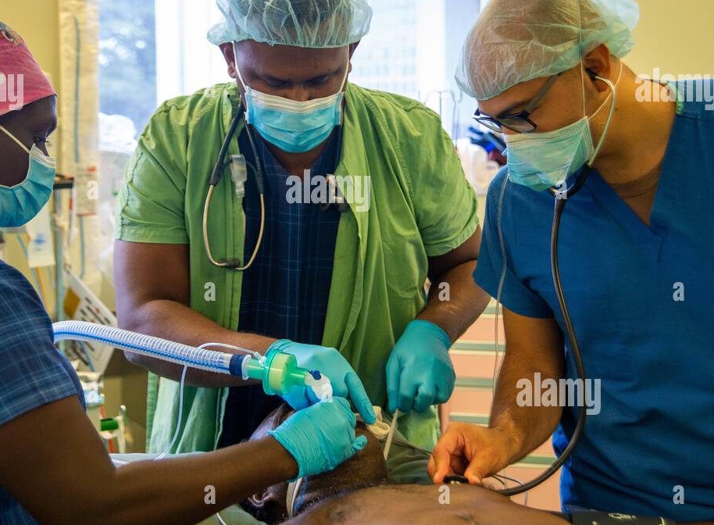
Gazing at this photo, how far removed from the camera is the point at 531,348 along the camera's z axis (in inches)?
62.4

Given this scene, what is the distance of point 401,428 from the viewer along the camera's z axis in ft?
5.92

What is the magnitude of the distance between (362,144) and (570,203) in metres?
0.50

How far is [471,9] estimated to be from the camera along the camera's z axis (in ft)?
15.0

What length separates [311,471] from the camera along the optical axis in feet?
4.45

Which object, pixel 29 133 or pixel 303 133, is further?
pixel 303 133

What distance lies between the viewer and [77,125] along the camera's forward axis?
3.35 metres

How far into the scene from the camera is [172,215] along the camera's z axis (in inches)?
68.7

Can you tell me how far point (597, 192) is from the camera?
1489 millimetres

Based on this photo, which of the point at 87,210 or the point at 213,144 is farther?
the point at 87,210

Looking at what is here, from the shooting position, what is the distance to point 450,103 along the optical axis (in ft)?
14.3

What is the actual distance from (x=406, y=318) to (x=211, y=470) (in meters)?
0.71

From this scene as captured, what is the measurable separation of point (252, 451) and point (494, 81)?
688 millimetres

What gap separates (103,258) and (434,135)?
2029 mm

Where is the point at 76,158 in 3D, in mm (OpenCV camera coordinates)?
(-1086, -404, 3359)

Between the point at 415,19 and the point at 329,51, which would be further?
the point at 415,19

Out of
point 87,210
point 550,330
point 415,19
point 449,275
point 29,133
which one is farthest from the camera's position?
point 415,19

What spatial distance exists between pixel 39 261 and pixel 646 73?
8.29ft

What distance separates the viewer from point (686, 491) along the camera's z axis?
4.60 ft

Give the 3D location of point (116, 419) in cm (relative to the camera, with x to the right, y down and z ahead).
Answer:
(-86, 56, 315)

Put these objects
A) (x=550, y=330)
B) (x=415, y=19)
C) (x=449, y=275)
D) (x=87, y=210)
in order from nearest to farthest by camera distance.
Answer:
(x=550, y=330)
(x=449, y=275)
(x=87, y=210)
(x=415, y=19)

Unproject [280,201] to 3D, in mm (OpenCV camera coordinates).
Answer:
(-155, -123, 1773)

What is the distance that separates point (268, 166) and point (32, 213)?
0.56m
